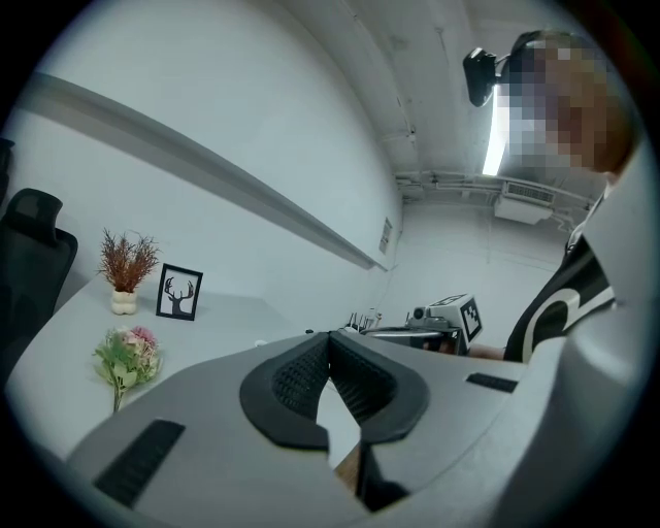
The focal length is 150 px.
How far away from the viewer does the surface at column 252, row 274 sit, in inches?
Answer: 39.7 inches.
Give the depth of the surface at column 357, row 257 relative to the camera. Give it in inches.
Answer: 81.8 inches.
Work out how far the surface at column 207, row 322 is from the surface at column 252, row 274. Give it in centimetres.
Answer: 51.7 centimetres.
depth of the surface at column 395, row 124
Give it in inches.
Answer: 56.9 inches.
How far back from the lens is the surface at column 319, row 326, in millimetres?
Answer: 1715 millimetres.
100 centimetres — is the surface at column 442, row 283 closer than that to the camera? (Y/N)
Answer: N.
